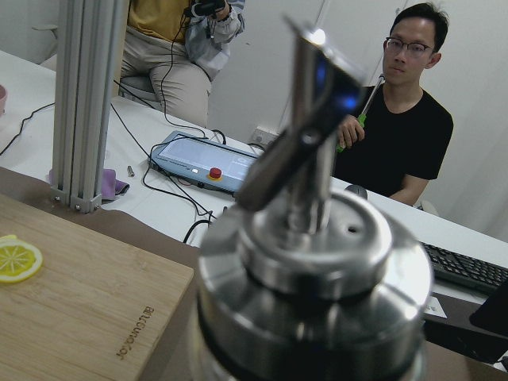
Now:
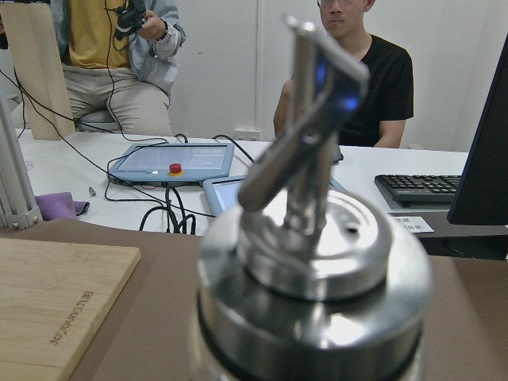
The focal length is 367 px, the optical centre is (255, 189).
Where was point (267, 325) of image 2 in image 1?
moved
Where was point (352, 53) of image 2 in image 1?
[399, 102]
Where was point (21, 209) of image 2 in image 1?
[88, 194]
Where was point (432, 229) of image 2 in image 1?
[445, 315]
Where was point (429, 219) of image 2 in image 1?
[443, 302]
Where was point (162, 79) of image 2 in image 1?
[210, 64]
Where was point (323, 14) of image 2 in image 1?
[386, 58]
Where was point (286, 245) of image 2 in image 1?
moved
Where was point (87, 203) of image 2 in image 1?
[128, 185]
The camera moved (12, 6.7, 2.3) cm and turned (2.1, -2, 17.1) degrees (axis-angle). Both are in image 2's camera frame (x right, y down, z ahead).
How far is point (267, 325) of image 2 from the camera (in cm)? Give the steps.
Same point in image 1: it moved, so can't triangulate
Estimated depth ≈ 12.5 cm
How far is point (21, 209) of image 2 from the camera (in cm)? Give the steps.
Same point in image 1: (88, 194)
Lens distortion: small
With the camera's turn undone = (88, 194) rotated by (-2.1, 2, -17.1) degrees = (113, 254)
Shift in x = 113 − 21 = 92 px
Pixels from centre = 113 − 255 = -142 px
Depth = (focal length × move right − pixels from centre × move ahead) / shift = (367 × 12 − (-142) × 2.3) / 92 = (4404 − (-326.6)) / 92 = 4730.6 / 92 = 51.4 cm
